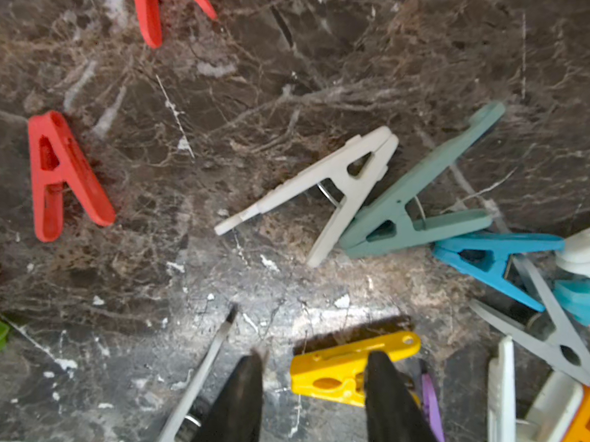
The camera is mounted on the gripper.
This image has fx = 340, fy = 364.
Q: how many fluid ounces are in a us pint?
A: there are 16 fluid ounces in a us pint.
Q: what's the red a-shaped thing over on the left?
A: a plastic clothespin
Q: Which side of the fingers is the yellow clothespin near (334, 368) on, and how far over in centimeters?
A: 0.8 centimeters right
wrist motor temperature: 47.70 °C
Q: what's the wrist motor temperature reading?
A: the wrist motor is at 47.70 °C.
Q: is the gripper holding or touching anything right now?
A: it doesn't clearly have hold of anything, though its fingers are right by the yellow clothespin.
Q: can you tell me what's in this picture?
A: a bunch of colorful plastic clothespins scattered on a dark brown marbled surface, with two dark gripper fingers at the bottom edge.
